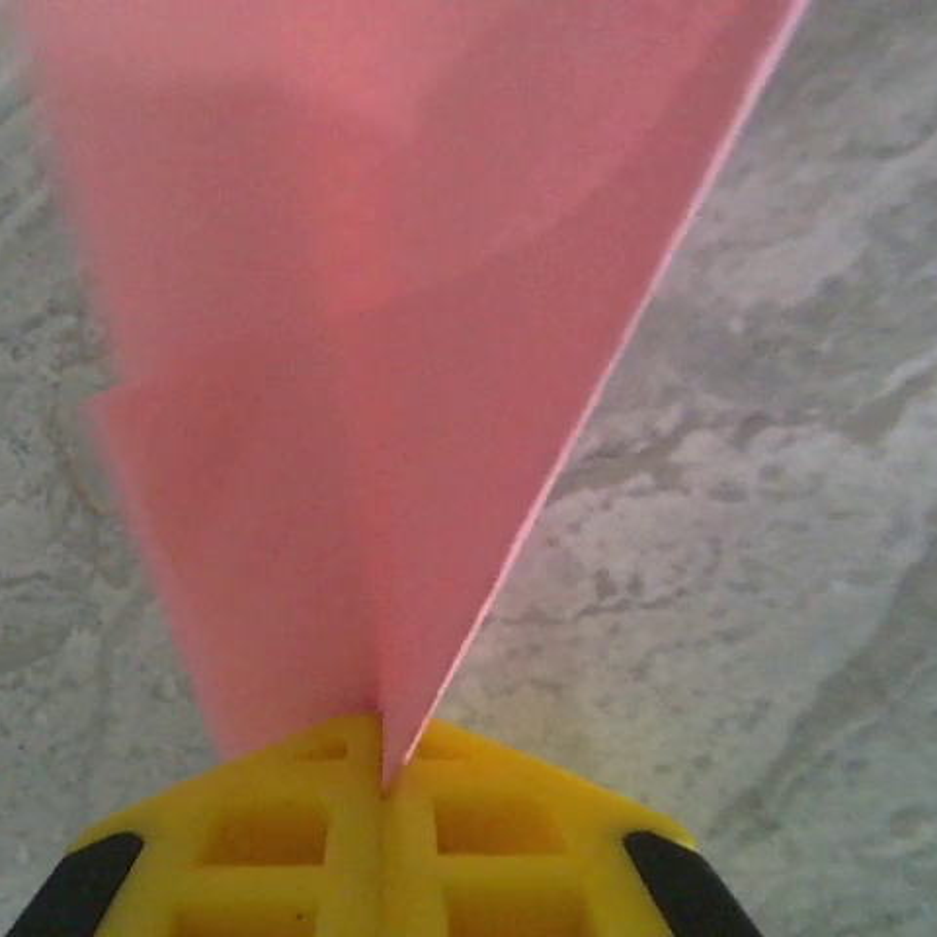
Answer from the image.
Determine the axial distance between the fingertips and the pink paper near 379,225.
about 25 mm
